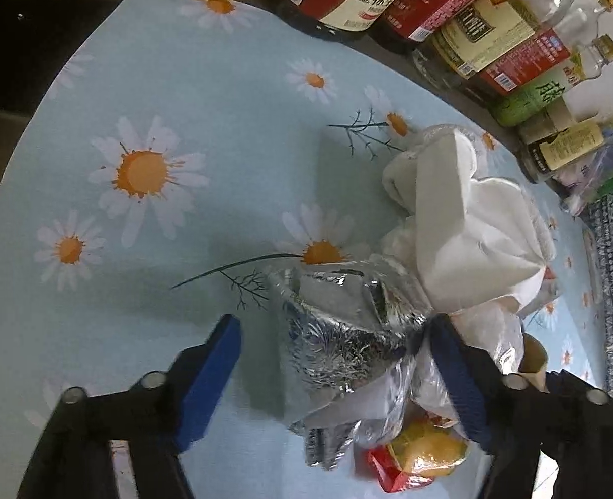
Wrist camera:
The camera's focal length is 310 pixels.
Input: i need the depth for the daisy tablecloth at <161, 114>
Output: 145 millimeters.
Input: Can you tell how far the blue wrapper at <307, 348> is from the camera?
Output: Blue wrapper not visible.
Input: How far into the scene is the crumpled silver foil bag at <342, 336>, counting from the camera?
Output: 106 millimeters.
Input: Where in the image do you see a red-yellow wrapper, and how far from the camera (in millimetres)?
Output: <417, 456>, 140 millimeters
